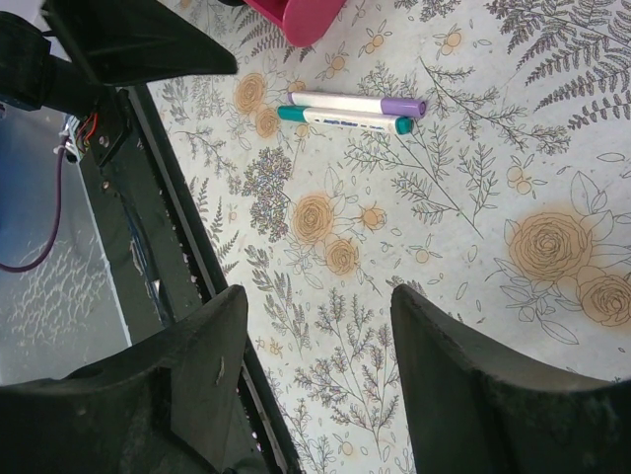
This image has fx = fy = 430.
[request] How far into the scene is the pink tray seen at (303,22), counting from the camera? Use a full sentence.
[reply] The z-distance from the camera to the pink tray seen at (303,22) is 13.2 in.
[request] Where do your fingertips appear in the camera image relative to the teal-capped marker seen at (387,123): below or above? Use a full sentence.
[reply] In the camera image, the fingertips are below the teal-capped marker seen at (387,123).
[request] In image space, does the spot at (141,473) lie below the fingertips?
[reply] Yes.
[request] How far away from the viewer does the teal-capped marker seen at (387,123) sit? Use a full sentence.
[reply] The camera depth at the teal-capped marker seen at (387,123) is 11.9 in.
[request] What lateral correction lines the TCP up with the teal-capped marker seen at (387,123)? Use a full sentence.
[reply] I need to move sideways to line up with the teal-capped marker seen at (387,123), and the move is 1.9 in to the right.
